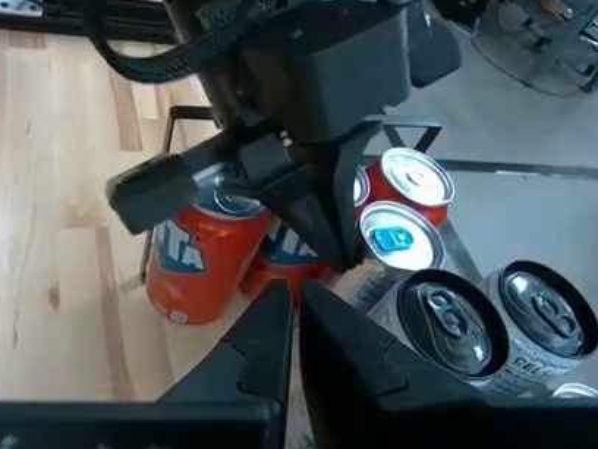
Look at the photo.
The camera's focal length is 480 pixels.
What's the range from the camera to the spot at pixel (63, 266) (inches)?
14.8 in.
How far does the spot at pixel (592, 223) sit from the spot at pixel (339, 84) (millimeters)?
2439 mm.
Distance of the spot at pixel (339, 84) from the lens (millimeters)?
160 mm.
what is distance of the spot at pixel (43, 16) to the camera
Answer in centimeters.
54.0 cm.
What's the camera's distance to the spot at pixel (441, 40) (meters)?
0.236 m.
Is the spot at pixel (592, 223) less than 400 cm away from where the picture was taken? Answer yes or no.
Yes.
